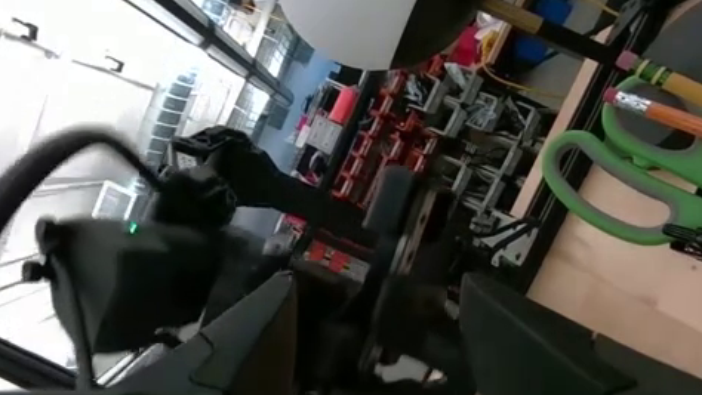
From the viewpoint of this photo, point <381, 147> is 7.3 feet away.
Between point <551, 79> and point <259, 15>, the greater distance from the camera belongs to point <259, 15>.
Comparing point <283, 64> with point <225, 53>, the object at greater depth is point <283, 64>.
Seen from the camera, point <45, 95> lies at a depth of 9.5 feet.
From where the picture was taken, point <416, 122> is about 7.1 feet away.
